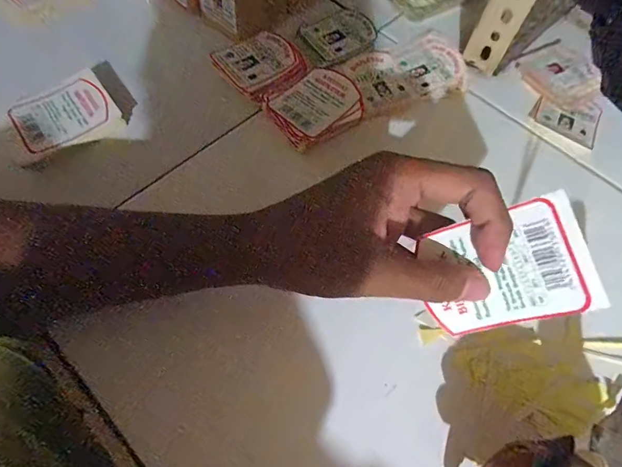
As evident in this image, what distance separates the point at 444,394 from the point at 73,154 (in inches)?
12.87

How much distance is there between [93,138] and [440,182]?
0.273m

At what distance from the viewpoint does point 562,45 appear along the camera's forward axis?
417 millimetres

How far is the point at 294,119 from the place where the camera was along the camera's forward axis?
317 mm

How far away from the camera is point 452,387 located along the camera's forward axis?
260 millimetres

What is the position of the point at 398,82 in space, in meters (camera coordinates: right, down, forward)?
(0.082, -0.142, 0.378)

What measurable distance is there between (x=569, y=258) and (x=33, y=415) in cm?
47.4

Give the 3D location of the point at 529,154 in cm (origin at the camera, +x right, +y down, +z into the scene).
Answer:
(19.1, -7.0, 35.8)

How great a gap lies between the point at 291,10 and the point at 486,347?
1.137 ft

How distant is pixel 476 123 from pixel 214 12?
0.262 m

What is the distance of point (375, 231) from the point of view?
199mm

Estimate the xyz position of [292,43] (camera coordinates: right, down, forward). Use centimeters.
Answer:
(-1.8, -18.2, 38.0)

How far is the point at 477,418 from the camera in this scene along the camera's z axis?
252 millimetres

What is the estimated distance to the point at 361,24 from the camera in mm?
405

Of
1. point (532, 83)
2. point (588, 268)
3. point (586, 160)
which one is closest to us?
point (588, 268)

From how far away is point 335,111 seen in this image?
0.324 metres

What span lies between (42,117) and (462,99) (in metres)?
0.363

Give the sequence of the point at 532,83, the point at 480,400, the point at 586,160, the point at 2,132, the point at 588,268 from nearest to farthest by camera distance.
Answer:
the point at 588,268
the point at 480,400
the point at 2,132
the point at 586,160
the point at 532,83

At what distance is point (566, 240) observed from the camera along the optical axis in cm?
18.5

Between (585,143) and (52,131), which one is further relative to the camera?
(585,143)

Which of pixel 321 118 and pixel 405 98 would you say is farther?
pixel 405 98

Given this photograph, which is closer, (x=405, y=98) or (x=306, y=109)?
(x=306, y=109)

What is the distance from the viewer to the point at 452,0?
42.9 cm
